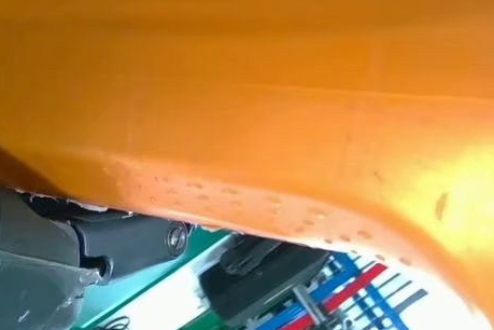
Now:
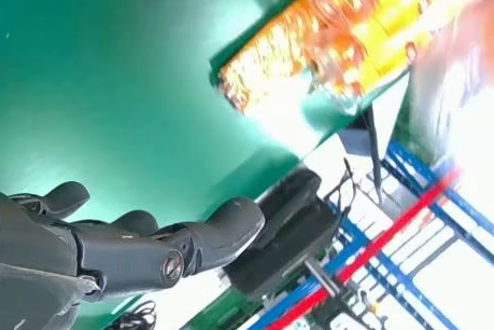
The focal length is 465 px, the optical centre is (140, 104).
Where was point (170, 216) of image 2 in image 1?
hidden
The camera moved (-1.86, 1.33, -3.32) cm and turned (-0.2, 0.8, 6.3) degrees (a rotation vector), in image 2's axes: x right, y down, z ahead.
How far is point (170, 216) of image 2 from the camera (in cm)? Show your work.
In image 1: hidden, so can't triangulate
Depth by eye ≈ 63.6 cm
